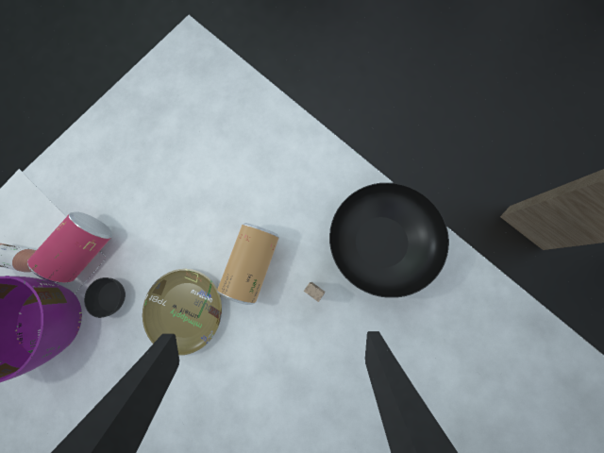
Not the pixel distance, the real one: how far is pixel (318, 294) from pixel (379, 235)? approximately 152 millimetres
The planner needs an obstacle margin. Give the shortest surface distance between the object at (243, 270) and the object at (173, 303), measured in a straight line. approximately 12 millimetres
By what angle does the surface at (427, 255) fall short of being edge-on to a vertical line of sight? approximately 51°
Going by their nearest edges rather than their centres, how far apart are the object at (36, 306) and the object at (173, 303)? approximately 118 millimetres
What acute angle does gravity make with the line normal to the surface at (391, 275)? approximately 28°
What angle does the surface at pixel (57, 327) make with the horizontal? approximately 83°
